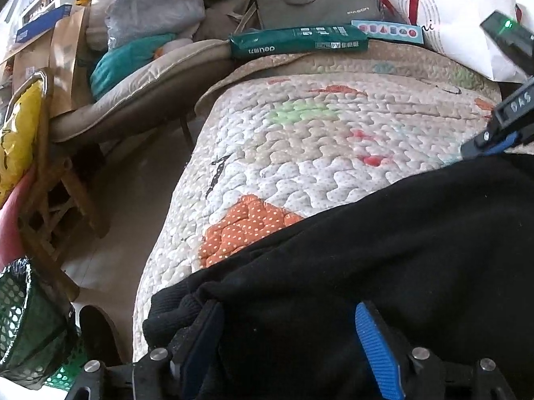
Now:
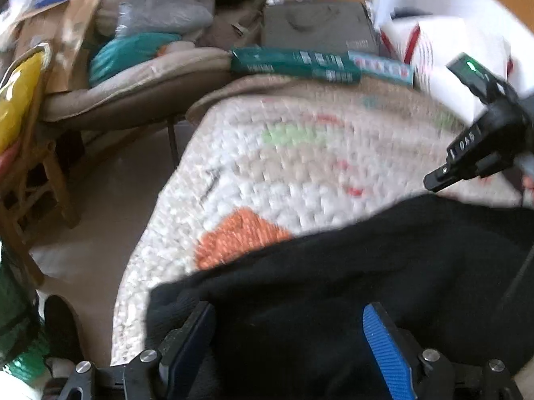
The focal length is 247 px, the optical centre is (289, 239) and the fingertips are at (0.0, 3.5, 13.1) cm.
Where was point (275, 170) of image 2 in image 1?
[283, 151]
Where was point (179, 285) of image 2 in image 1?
[182, 289]
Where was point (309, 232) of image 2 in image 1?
[321, 212]
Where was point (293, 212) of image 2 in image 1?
[303, 193]
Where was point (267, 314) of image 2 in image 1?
[275, 308]
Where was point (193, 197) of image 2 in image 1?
[200, 192]
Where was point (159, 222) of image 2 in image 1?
[171, 222]
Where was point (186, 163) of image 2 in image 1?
[194, 158]
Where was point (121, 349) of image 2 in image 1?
[139, 355]
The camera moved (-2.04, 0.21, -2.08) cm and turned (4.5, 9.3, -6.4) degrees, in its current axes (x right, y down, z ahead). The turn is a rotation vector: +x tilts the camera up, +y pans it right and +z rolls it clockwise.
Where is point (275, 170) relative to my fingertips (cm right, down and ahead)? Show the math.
Same point in image 1: (283, 151)
Lens distortion: small
With the camera's turn undone = (283, 151) rotated by (-4.5, -9.3, 6.4) degrees = (252, 169)
Shift in x = 252 − 275 = -23 px
Pixels from centre = 252 − 289 = -37 px
Depth = (focal length × move right − pixels from centre × move ahead) / shift = (247 × (-2.04) − (-37) × (-2.08)) / (-23) = (-503.88 − 76.96) / (-23) = -580.84 / (-23) = 25.3 cm
Right of the camera ≈ -1.5 cm
Down from the camera ≈ -7.3 cm
From the fingertips = (right, down, depth) − fingertips = (-1.5, -7.3, 25.3) − (0.0, 3.5, 13.1) = (-1.5, -10.8, 12.2) cm
Would closing now pinch that exact spot? no
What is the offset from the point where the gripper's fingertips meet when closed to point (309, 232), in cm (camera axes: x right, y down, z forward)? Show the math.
Same point in image 1: (321, 212)
Lens distortion: small
With the camera's turn undone = (321, 212) rotated by (-4.5, -9.3, 6.4) degrees = (282, 233)
Shift in x = 282 − 309 = -27 px
Pixels from centre = 282 − 289 = -7 px
Depth = (focal length × move right − pixels from centre × move ahead) / shift = (247 × (-2.04) − (-7) × (-2.08)) / (-27) = (-503.88 − 14.56) / (-27) = -518.44 / (-27) = 19.2 cm
Right of the camera = (x − centre x) × depth / focal length = (309 − 289) × 19.2 / 247 = 1.6 cm
Down from the camera = (y − centre y) × depth / focal length = (232 − 239) × 19.2 / 247 = -0.5 cm
From the fingertips = (right, down, depth) − fingertips = (1.6, -0.5, 19.2) − (0.0, 3.5, 13.1) = (1.6, -4.0, 6.1) cm
Would closing now pinch that exact spot? no
